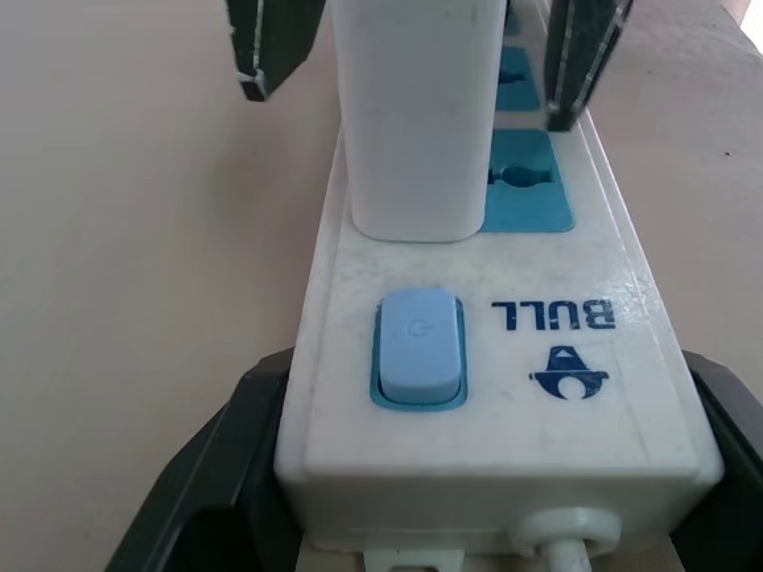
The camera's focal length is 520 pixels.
<question>How far should the blue switch near (420,350) move left/right, up/down and forward/back, in the camera's frame, to reach where the power strip near (528,398) is? In inches, please. Count right and down and forward as positive. Return JSON.</question>
<answer>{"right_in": 0.6, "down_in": 0.3, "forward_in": -0.1}</answer>
<question>From this view, does the blue switch appear narrower than 1 inch? Return JSON.</question>
<answer>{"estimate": true}</answer>
